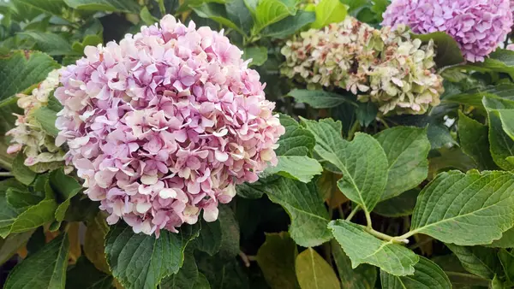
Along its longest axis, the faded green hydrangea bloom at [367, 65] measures 15 centimeters.
